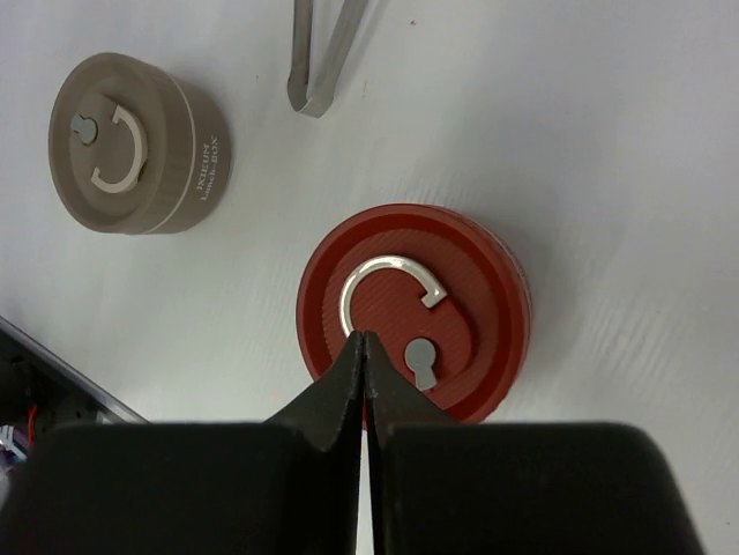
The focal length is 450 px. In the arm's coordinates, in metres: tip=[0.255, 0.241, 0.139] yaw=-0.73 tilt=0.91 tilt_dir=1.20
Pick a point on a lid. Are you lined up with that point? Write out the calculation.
Lid: at (450, 288)
Spot straight below the gripper: (423, 318)
Error right in the picture ≈ 0.012 m
Error up in the picture ≈ 0.013 m
Picture right, in the arm's axes = (cos(yaw), sin(yaw)) = (cos(-0.73), sin(-0.73)) = (0.745, -0.667)
Picture up, in the arm's axes = (-sin(yaw), cos(yaw)) = (0.667, 0.745)
Move = error right × picture right + error up × picture up = 0.012 × (0.745, -0.667) + 0.013 × (0.667, 0.745) = (0.018, 0.002) m
Target = tip + move = (0.255, 0.241) + (0.018, 0.002) = (0.273, 0.243) m
Length of the move = √(0.018² + 0.002²) = 0.018 m
Lined up (within 0.02 m)? 0.018 < 0.02, so yes
